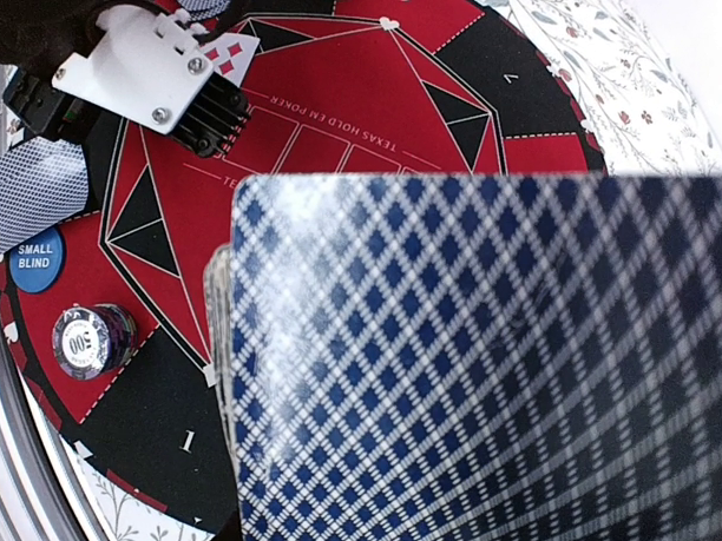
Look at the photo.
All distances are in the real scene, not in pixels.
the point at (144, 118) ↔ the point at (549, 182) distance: 15.6 cm
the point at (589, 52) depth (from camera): 32.3 cm
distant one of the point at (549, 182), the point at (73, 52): the point at (73, 52)
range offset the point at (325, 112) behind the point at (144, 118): 12.1 cm
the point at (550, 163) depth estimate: 28.0 cm
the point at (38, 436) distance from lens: 20.8 cm
